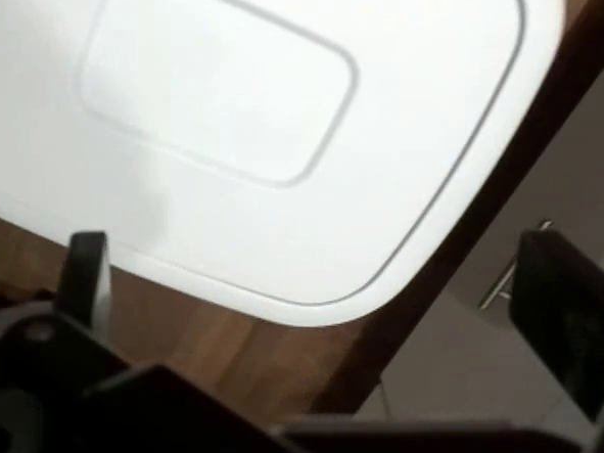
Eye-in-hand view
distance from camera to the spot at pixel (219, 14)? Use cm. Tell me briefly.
It's roughly 42.9 centimeters from the lens.
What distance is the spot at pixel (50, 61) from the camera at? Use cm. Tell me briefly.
I'd say 43.2 centimeters.
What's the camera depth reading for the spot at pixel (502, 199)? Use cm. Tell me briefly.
Looks like 113.1 centimeters.
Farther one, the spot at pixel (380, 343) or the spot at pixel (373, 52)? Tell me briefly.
The spot at pixel (380, 343), I'd say.
